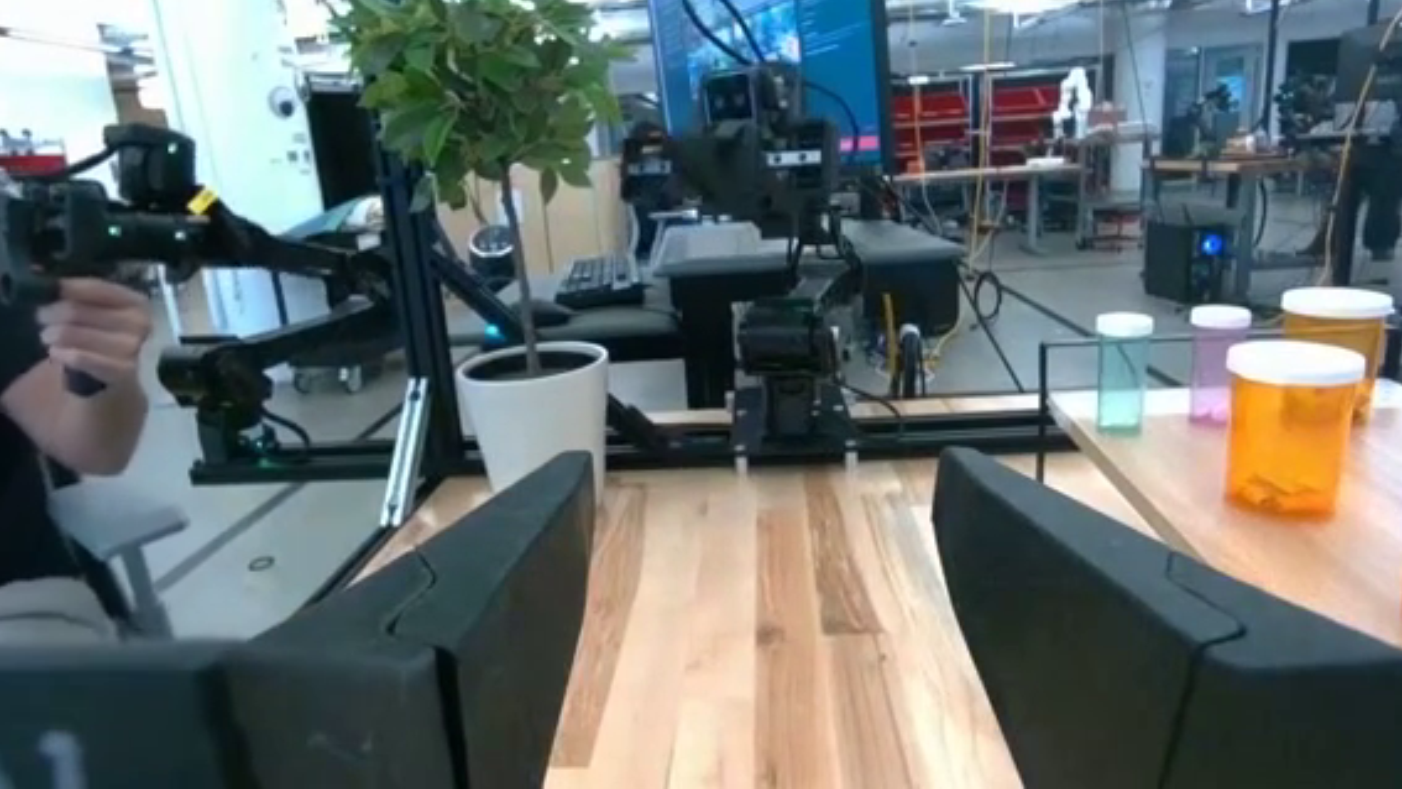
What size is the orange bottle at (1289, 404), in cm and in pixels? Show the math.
Physical span ≈ 7.2 cm
Endpoints: (1275, 516), (1298, 342)
Apparent span = √((1298 − 1275)² + (516 − 342)²) = 176 px
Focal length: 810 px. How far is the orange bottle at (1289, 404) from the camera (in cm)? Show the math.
Distance = focal length × physical span / apparent span = 810 × 7.2 / 176 = 33.1 cm
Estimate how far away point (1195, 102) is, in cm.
468.0
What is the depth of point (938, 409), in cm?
90.6
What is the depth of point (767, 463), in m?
0.799
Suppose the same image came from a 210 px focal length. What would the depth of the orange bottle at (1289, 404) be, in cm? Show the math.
Distance = focal length × physical span / apparent span = 210 × 7.2 / 176 = 8.6 cm
